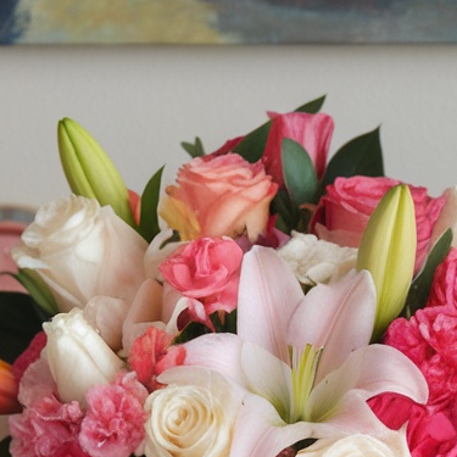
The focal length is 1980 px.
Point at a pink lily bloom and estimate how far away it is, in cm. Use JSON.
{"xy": [297, 362], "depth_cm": 90.2}
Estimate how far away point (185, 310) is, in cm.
91.3
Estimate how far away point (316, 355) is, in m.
0.91
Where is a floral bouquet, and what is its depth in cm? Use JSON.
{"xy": [293, 372], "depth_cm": 90.4}
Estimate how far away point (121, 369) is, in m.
0.92
